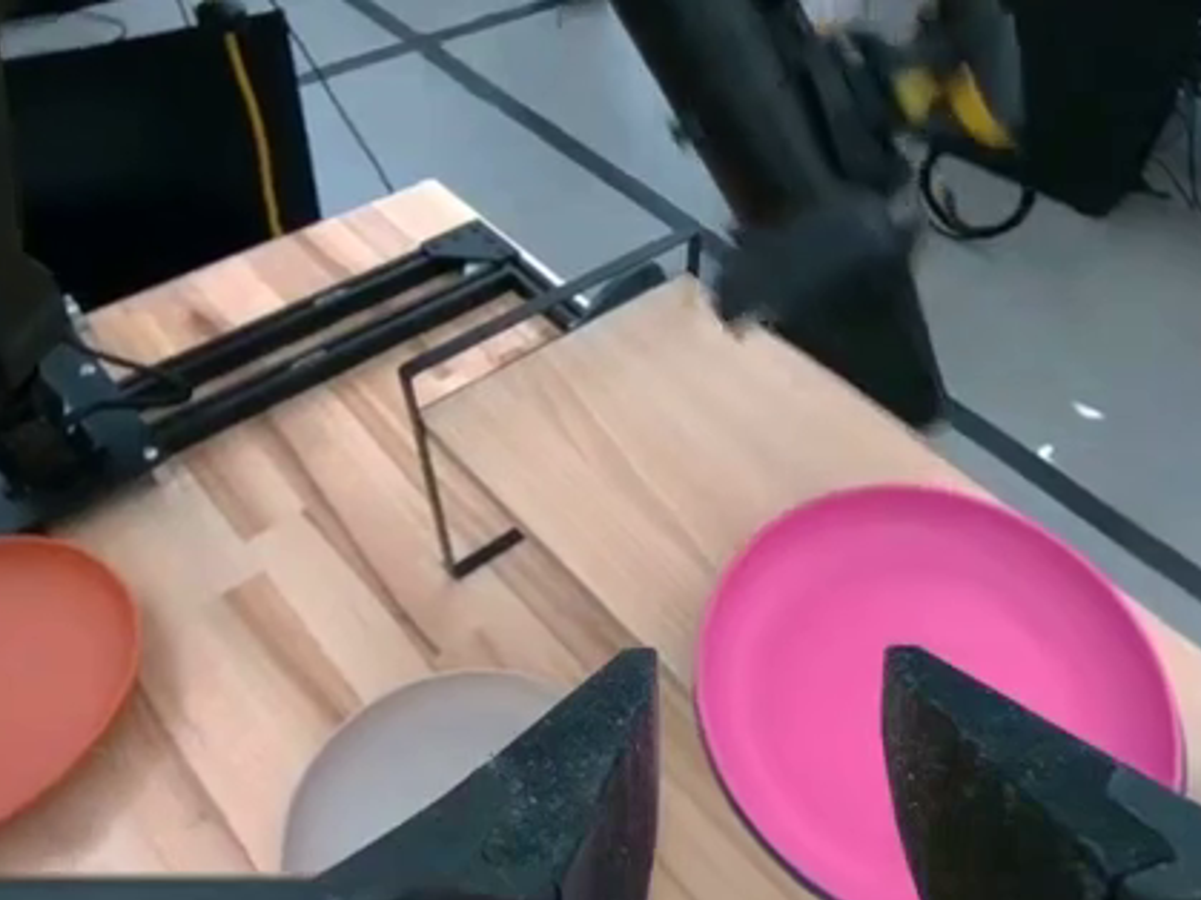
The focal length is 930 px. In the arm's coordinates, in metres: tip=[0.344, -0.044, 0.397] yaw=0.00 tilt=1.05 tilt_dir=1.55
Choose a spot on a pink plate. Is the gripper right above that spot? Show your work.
Pink plate: at (1010, 617)
Spot straight below the gripper: below the picture
Error right in the picture ≈ 0.142 m
Error up in the picture ≈ 0.183 m
Picture right, in the arm's axes = (cos(yaw), sin(yaw)) = (cos(0.00), sin(0.00)) = (1.000, 0.000)
Picture up, in the arm's axes = (-sin(yaw), cos(yaw)) = (0.000, 1.000)
Move = error right * picture right + error up * picture up = 0.142 * (1.000, 0.000) + 0.183 * (0.000, 1.000) = (0.142, 0.183) m
Goal = tip + move = (0.344, -0.044) + (0.142, 0.183) = (0.486, 0.139) m
Length of the move = sqrt(0.142^2 + 0.183^2) = 0.232 m
Lined up (within 0.02 m)? 0.232 >= 0.02, so no
